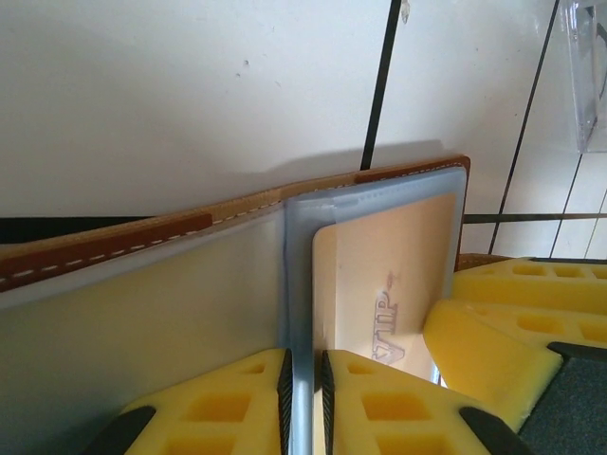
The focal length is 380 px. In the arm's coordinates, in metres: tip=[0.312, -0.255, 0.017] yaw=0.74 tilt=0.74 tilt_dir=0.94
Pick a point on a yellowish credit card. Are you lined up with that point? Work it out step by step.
Yellowish credit card: at (390, 284)
Where the gripper would land, going straight down: (307, 366)
Gap right in the image ≈ 0.028 m
Gap up in the image ≈ 0.013 m
Image right, in the arm's axes = (cos(yaw), sin(yaw)) = (cos(0.74), sin(0.74)) = (0.738, 0.674)
Image up, in the arm's axes = (-sin(yaw), cos(yaw)) = (-0.674, 0.738)
Move = gap right × image right + gap up × image up = 0.028 × (0.738, 0.674) + 0.013 × (-0.674, 0.738) = (0.012, 0.028) m
Target = tip + move = (0.312, -0.255) + (0.012, 0.028) = (0.324, -0.227) m
Length of the move = √(0.012² + 0.028²) = 0.030 m
Lined up (within 0.02 m)? 0.030 ≥ 0.02, so no
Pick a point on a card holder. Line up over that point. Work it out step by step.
Card holder: at (142, 242)
Where the gripper would land, going straight down: (307, 366)
Gap right in the image ≈ -0.033 m
Gap up in the image ≈ 0.040 m
Image right, in the arm's axes = (cos(yaw), sin(yaw)) = (cos(0.74), sin(0.74)) = (0.738, 0.674)
Image up, in the arm's axes = (-sin(yaw), cos(yaw)) = (-0.674, 0.738)
Move = gap right × image right + gap up × image up = -0.033 × (0.738, 0.674) + 0.040 × (-0.674, 0.738) = (-0.051, 0.007) m
Target = tip + move = (0.312, -0.255) + (-0.051, 0.007) = (0.261, -0.248) m
Length of the move = √((-0.051)² + 0.007²) = 0.051 m
Lined up to begin with (within 0.02 m)? 0.051 ≥ 0.02, so no
